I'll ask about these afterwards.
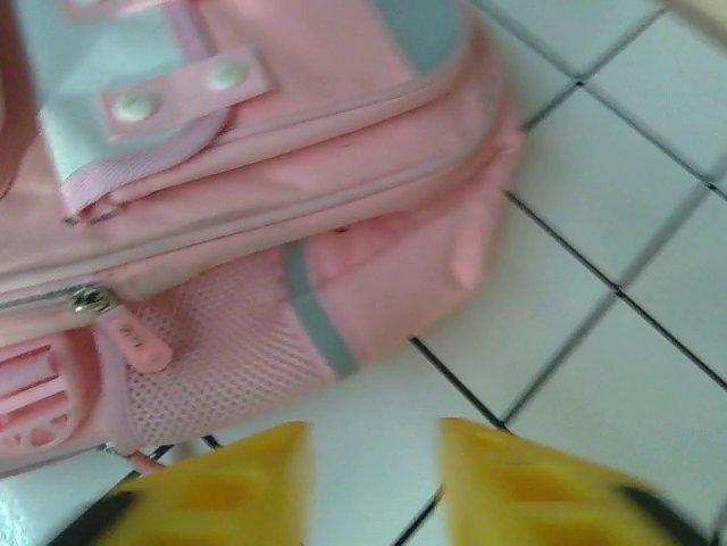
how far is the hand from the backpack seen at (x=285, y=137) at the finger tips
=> 0.112 metres.
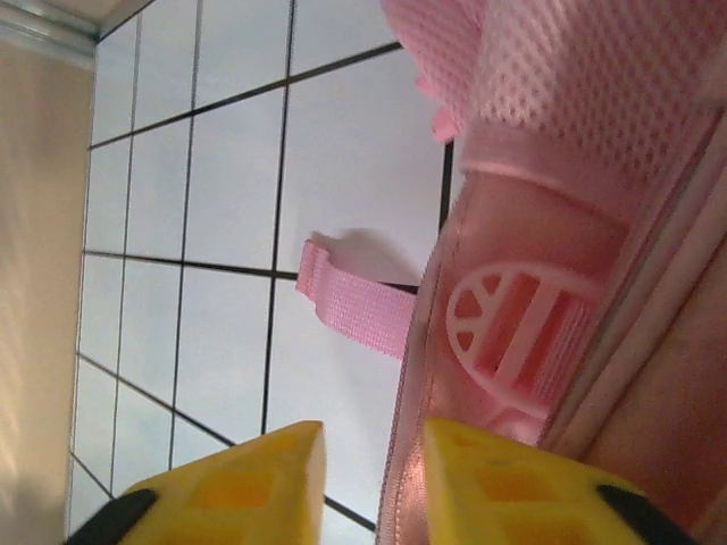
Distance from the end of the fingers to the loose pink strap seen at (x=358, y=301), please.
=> 0.103 metres.
